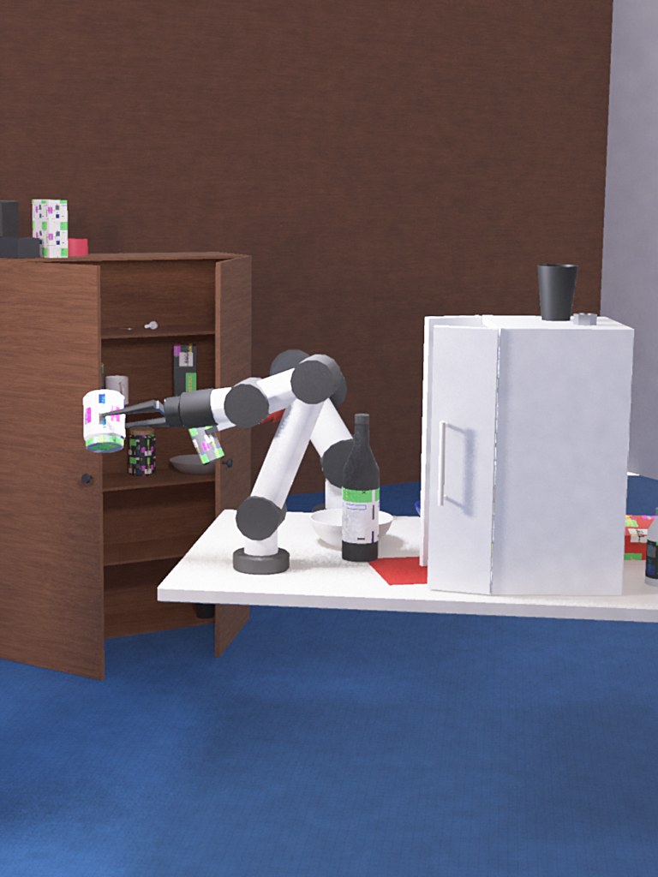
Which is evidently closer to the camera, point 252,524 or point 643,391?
point 252,524

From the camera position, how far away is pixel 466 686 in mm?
4467

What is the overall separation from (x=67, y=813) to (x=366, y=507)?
1.024 m

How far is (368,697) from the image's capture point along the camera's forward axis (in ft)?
14.308

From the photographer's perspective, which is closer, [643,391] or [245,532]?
[245,532]

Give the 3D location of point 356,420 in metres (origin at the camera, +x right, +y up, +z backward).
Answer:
(0.057, 0.036, -3.217)

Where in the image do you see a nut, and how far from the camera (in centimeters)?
(585,319), 299.0 centimeters

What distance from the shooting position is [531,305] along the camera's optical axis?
7621 millimetres

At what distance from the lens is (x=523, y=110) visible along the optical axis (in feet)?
24.353

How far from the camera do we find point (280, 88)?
6.766m

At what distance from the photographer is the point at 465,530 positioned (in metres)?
2.988

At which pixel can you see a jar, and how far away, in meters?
(106, 426), 3.140 meters

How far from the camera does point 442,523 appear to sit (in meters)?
2.999

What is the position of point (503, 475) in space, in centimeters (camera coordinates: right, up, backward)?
(32.8, -7.0, -296.3)

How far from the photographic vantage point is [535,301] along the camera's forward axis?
7.631 metres

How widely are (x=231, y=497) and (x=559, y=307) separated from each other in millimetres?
1917

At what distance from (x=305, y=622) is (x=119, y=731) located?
1.130m

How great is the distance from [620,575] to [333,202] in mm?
4223

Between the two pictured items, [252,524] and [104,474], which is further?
[104,474]
